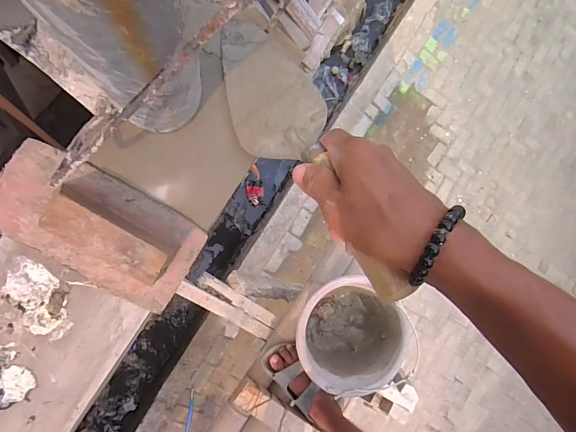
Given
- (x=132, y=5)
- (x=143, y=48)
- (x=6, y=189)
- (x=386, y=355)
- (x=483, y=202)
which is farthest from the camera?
(x=483, y=202)

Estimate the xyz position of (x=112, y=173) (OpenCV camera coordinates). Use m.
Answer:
(-0.151, -0.036, 0.287)

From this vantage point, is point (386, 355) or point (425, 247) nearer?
point (425, 247)

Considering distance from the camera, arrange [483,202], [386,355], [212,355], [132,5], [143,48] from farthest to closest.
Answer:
[483,202]
[212,355]
[386,355]
[143,48]
[132,5]

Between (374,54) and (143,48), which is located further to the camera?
(374,54)

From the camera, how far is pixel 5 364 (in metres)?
0.275

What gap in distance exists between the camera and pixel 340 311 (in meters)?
0.807

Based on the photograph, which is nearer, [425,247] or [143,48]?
[143,48]

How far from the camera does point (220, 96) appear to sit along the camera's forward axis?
0.999ft

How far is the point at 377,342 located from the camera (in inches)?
30.74

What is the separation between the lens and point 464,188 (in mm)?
2388

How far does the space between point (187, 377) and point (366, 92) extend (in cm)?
211.2

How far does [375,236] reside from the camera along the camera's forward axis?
0.201 metres

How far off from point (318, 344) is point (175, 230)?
614 millimetres

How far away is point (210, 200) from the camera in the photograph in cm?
31.0

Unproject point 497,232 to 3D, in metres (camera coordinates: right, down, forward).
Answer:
(1.458, 0.113, 2.322)

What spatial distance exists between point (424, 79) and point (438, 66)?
0.452 feet

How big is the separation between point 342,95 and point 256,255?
1320 mm

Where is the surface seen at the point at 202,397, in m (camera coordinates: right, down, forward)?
(-0.522, 1.116, 2.053)

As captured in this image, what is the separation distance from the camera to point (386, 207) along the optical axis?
19.9 centimetres

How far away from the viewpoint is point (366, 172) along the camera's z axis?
0.208 meters

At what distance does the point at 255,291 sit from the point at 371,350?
325 millimetres

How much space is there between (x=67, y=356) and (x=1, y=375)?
0.160 feet
